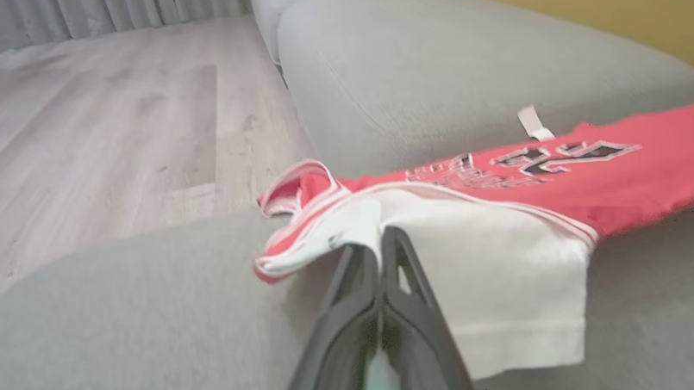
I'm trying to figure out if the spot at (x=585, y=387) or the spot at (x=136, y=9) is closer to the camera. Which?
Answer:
the spot at (x=585, y=387)
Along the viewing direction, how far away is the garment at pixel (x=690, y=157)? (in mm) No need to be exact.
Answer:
roughly 249 millimeters
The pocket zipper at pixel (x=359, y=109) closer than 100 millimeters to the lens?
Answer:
not in frame
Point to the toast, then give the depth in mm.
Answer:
not in view
